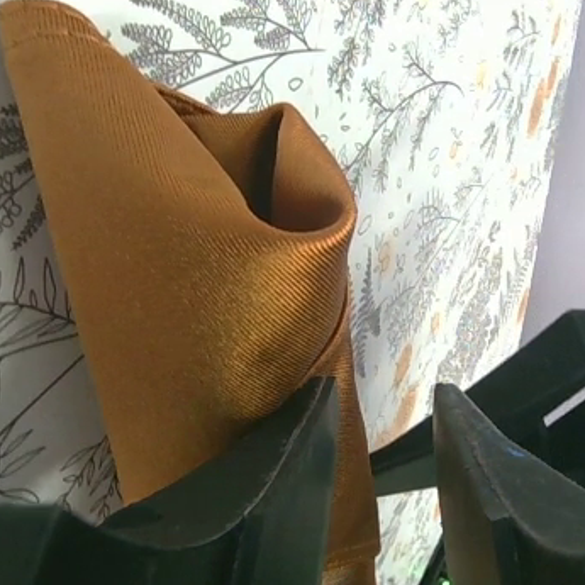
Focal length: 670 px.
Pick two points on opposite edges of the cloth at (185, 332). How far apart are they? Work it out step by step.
Real size ~ 4.9 cm
Endpoints: (88, 359), (348, 289)
Apparent size = sqrt((348 - 88)**2 + (359 - 289)**2) = 269 px
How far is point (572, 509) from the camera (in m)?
0.08
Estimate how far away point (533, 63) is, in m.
0.42
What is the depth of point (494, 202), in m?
0.42
